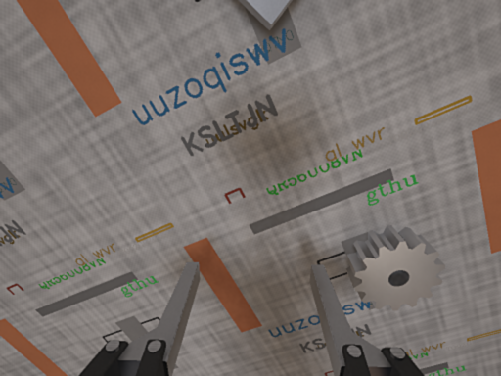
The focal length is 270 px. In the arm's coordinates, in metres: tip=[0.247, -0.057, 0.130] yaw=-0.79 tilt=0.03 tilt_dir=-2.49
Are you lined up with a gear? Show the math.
Gear: pixel (388, 259)
Going straight down, the gripper lands at: (255, 228)
Offset right in the image ≈ 0.085 m
Offset up in the image ≈ -0.010 m
Image right, in the arm's axes = (cos(yaw), sin(yaw)) = (cos(-0.79), sin(-0.79)) = (0.704, -0.710)
Image up, in the arm's axes = (-sin(yaw), cos(yaw)) = (0.710, 0.704)
Move = offset right · image right + offset up · image up = 0.085 · (0.704, -0.710) + (-0.010) · (0.710, 0.704) = (0.053, -0.067) m
Goal = tip + move = (0.247, -0.057) + (0.053, -0.067) = (0.300, -0.124) m
Distance to move = √(0.053² + (-0.067)²) = 0.085 m
Lined up (within 0.02 m)? 0.085 ≥ 0.02, so no
